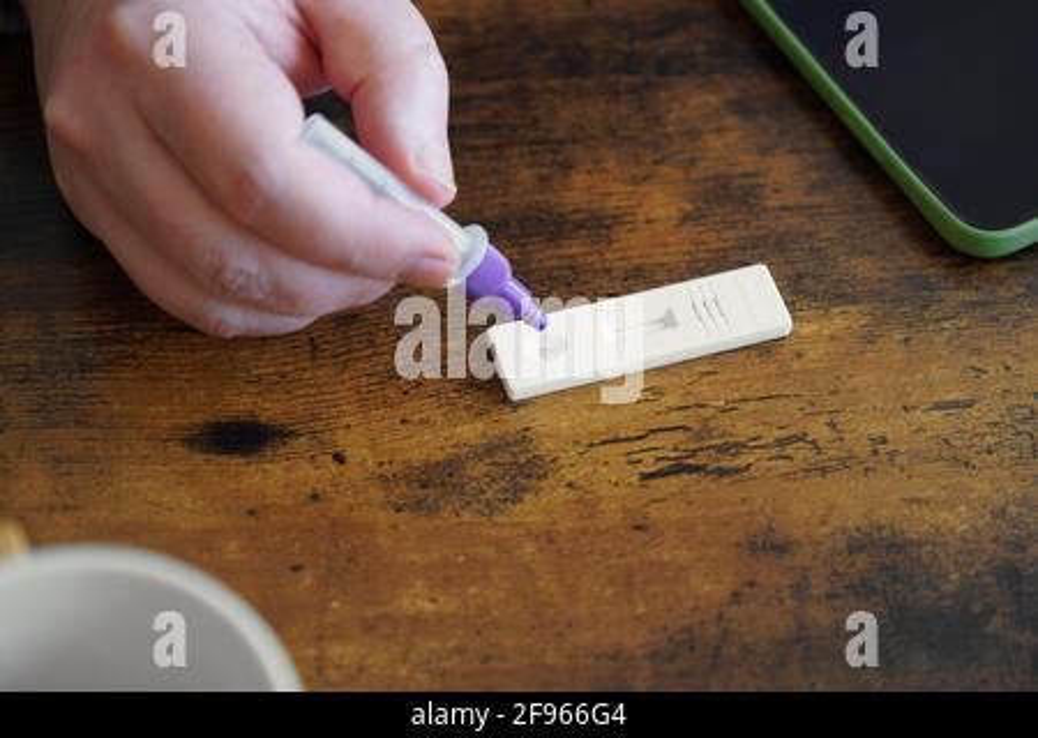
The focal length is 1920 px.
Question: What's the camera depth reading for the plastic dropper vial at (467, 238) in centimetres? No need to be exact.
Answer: I'd say 39 cm.

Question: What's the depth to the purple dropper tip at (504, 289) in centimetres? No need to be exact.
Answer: I'd estimate 40 cm.

